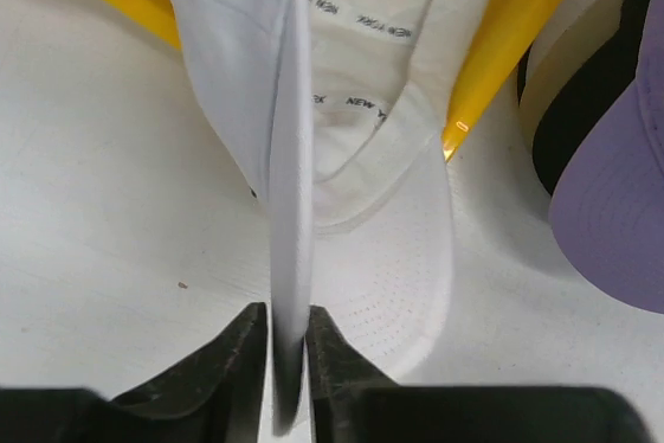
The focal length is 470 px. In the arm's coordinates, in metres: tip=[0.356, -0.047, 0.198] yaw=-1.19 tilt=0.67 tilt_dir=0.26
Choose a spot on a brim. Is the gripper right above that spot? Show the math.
Brim: pixel (620, 223)
Spot straight below the gripper: (285, 316)
Gap right in the image: about 0.174 m
Gap up in the image: about 0.018 m
Image right, in the arm's axes = (cos(yaw), sin(yaw)) = (cos(-1.19), sin(-1.19)) = (0.372, -0.928)
Image up, in the arm's axes = (-sin(yaw), cos(yaw)) = (0.928, 0.372)
Move = gap right * image right + gap up * image up = 0.174 * (0.372, -0.928) + 0.018 * (0.928, 0.372) = (0.081, -0.155) m
New position = tip + move = (0.356, -0.047) + (0.081, -0.155) = (0.437, -0.202) m
Distance to move = sqrt(0.081^2 + (-0.155)^2) = 0.175 m
Lined up (within 0.02 m)? 0.175 >= 0.02, so no
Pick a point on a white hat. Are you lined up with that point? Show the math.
White hat: pixel (352, 187)
Spot straight below the gripper: (285, 316)
Gap right in the image: about 0.043 m
Gap up in the image: about 0.033 m
Image right, in the arm's axes = (cos(yaw), sin(yaw)) = (cos(-1.19), sin(-1.19)) = (0.372, -0.928)
Image up, in the arm's axes = (-sin(yaw), cos(yaw)) = (0.928, 0.372)
Move = gap right * image right + gap up * image up = 0.043 * (0.372, -0.928) + 0.033 * (0.928, 0.372) = (0.047, -0.028) m
New position = tip + move = (0.356, -0.047) + (0.047, -0.028) = (0.403, -0.075) m
Distance to move = sqrt(0.047^2 + (-0.028)^2) = 0.055 m
Lined up (within 0.02 m)? 0.055 >= 0.02, so no
